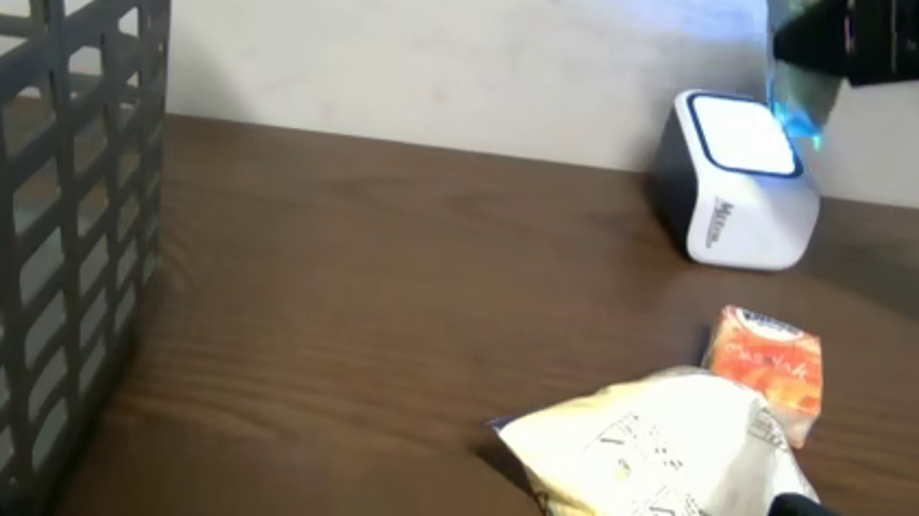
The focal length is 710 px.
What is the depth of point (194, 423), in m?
0.30
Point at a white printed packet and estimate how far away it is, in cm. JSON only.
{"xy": [658, 462], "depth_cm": 26.5}
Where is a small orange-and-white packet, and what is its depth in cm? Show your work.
Position in the image: (765, 353)
Edge pixels: (721, 316), (820, 404)
Apparent size = √((820 - 721)² + (404 - 316)²) = 132 px
Actual size ≈ 6.1 cm
Distance = focal length × actual size / apparent size = 710 × 6.1 / 132 = 32.8 cm
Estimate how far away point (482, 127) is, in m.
0.58
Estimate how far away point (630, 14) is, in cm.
53.2
